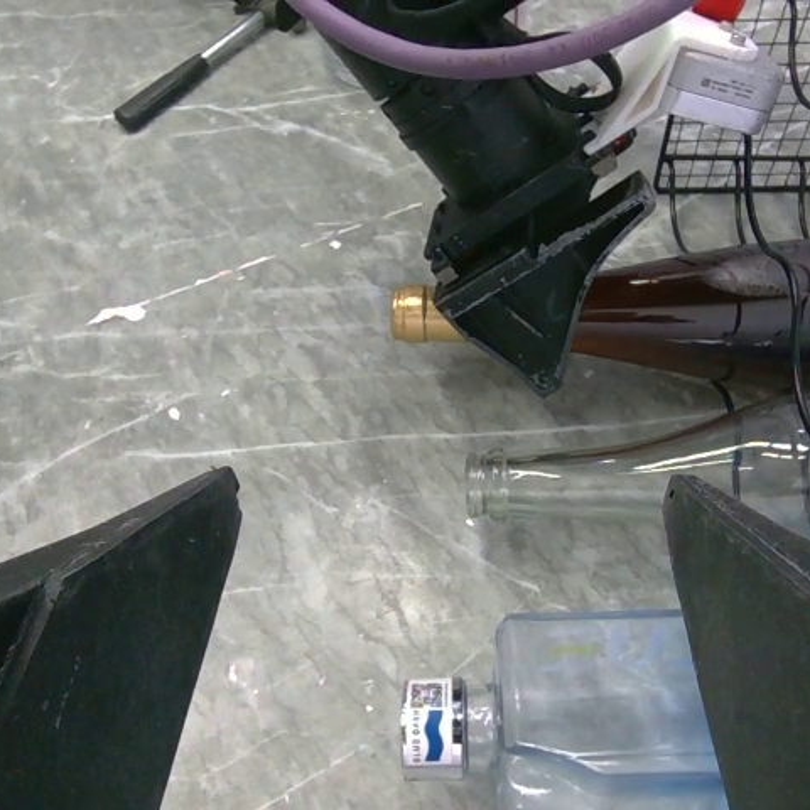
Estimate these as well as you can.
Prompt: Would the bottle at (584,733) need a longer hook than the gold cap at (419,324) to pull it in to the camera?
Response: no

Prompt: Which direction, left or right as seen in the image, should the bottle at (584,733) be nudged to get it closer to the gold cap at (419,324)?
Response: left

